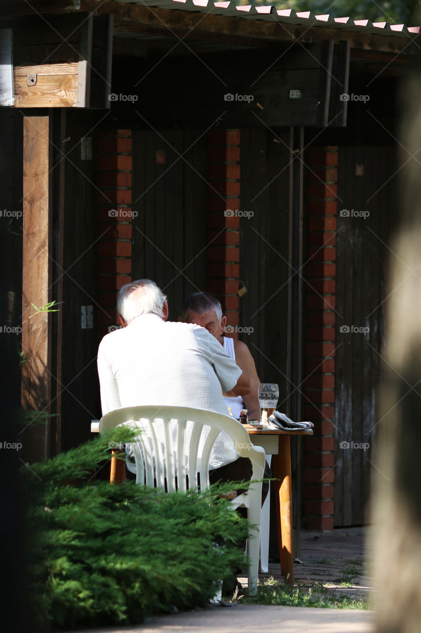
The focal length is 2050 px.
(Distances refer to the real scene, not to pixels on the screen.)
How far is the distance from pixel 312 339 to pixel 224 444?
20.3ft

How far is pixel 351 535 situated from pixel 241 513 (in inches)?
208

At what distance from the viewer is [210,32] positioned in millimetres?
11017

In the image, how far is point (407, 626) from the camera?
276 cm

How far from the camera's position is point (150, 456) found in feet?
30.4

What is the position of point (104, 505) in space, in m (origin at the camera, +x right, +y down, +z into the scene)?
(-0.41, 0.72, 7.88)

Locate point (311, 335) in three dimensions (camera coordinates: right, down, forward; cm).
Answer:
(77, 15, 1560)

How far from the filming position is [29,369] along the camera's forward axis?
1105cm

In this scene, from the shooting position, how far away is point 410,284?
114 inches

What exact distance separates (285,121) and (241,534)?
14.6ft

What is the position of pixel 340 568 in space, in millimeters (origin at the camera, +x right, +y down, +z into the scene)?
(766, 1490, 12123)

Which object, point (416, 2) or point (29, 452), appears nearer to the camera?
point (29, 452)

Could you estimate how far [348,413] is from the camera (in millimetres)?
15938

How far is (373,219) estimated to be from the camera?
16.0m

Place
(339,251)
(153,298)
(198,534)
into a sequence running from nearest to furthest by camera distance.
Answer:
(198,534), (153,298), (339,251)

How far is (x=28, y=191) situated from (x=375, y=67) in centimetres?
400

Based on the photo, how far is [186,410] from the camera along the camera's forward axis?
910 cm

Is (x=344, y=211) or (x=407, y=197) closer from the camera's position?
(x=407, y=197)

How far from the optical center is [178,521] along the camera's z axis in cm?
777

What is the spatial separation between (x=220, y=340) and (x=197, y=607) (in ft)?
14.8

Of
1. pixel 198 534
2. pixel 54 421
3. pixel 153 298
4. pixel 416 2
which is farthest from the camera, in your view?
pixel 54 421

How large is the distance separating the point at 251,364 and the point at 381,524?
9079mm

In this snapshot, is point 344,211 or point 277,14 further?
point 344,211
